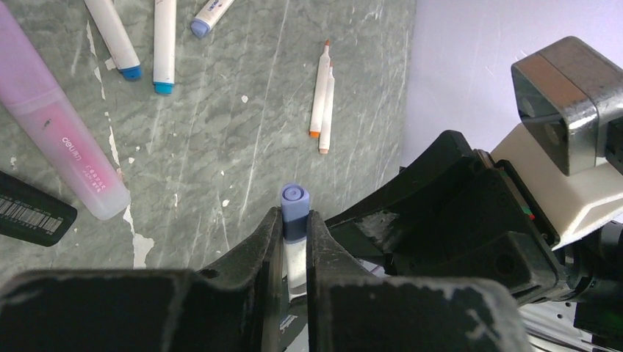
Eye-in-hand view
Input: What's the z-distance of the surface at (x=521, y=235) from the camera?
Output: About 5.1 inches
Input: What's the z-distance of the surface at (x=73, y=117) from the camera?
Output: About 6.4 inches
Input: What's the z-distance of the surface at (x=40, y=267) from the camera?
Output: About 7.0 inches
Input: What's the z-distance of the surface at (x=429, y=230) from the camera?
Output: About 7.1 inches
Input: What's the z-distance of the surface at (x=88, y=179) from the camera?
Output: About 6.9 inches
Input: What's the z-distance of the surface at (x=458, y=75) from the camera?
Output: About 26.0 inches
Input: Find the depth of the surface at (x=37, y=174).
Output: About 6.6 inches
